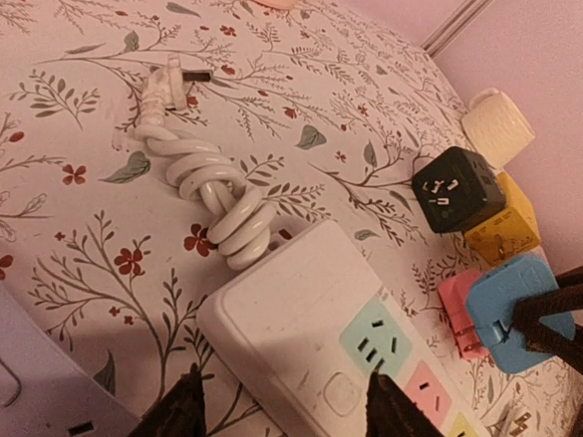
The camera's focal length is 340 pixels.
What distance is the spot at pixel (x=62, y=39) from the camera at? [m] 0.162 meters
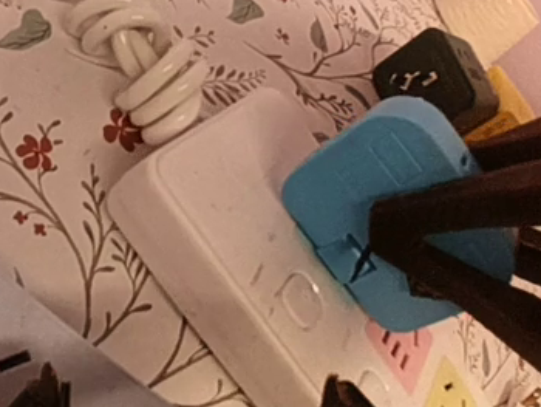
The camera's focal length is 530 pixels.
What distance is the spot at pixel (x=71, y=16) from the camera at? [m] 0.169 meters
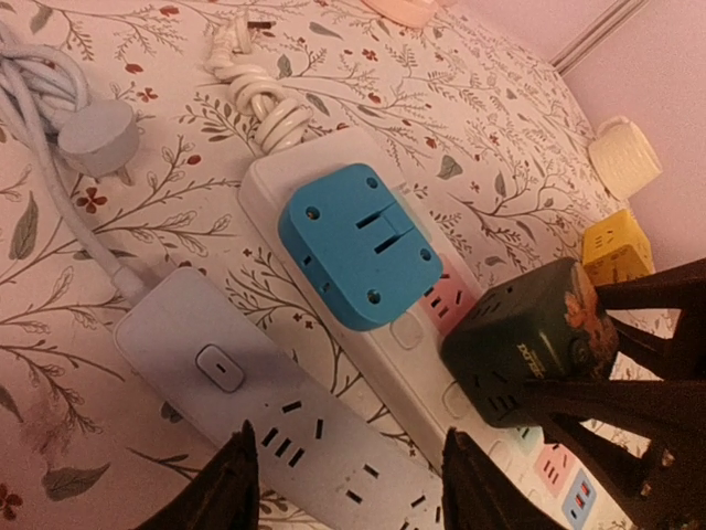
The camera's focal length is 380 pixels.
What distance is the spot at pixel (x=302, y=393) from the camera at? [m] 0.134 meters
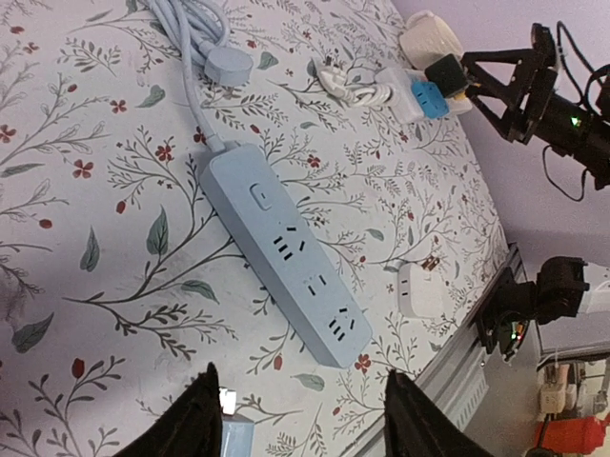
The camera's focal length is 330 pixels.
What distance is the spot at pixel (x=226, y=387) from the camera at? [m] 0.187 meters
